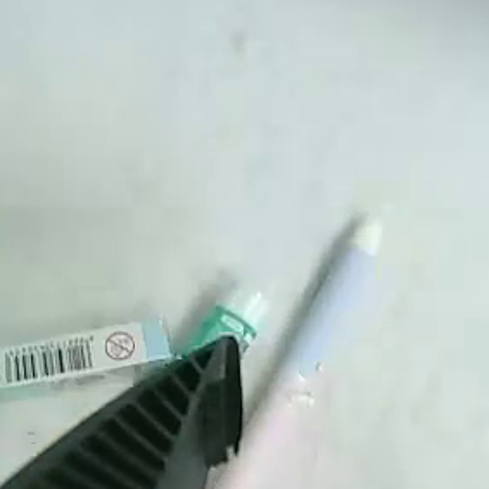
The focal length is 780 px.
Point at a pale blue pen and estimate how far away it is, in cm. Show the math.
Position in the image: (342, 291)
Edge pixels: (272, 385), (310, 405)
Apparent size = √((310 − 272)² + (405 − 385)²) = 43 px
Real size ≈ 1.7 cm
Distance = focal length × real size / apparent size = 780 × 1.7 / 43 = 30.8 cm
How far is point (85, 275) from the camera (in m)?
0.304
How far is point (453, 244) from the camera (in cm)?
33.6
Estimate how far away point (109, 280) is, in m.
0.305
